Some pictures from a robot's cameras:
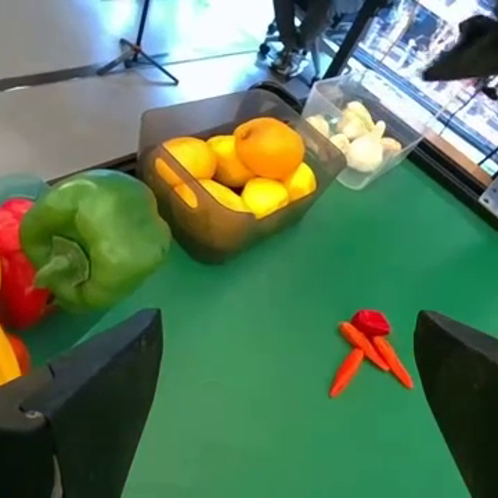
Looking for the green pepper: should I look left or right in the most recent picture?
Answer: left
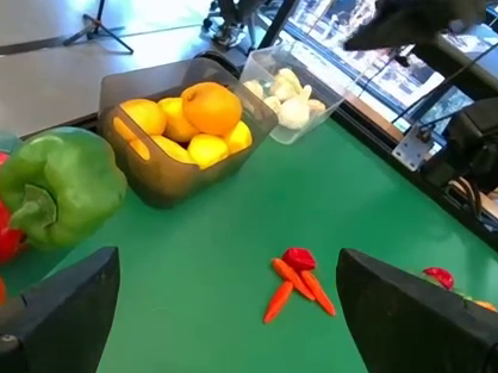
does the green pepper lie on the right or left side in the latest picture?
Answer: left
